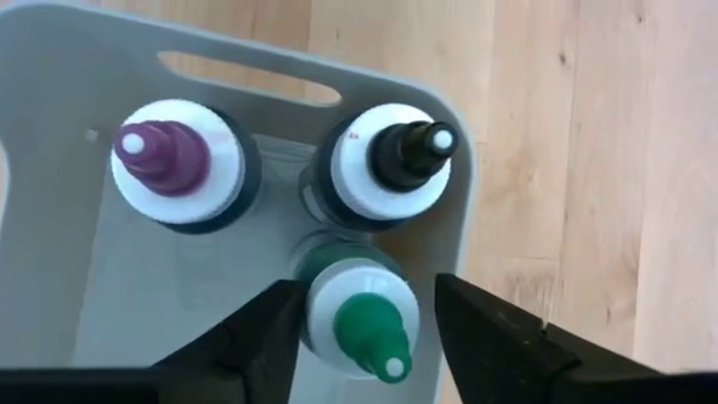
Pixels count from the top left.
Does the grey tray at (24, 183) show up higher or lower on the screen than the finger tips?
The grey tray at (24, 183) is higher in the frame.

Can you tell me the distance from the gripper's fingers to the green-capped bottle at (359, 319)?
Distance is 27 mm.

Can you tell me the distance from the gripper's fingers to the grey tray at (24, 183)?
Distance is 113 mm.

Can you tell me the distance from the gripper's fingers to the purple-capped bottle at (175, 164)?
Distance is 61 mm.

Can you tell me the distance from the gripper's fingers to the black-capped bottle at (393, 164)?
Distance is 42 mm.

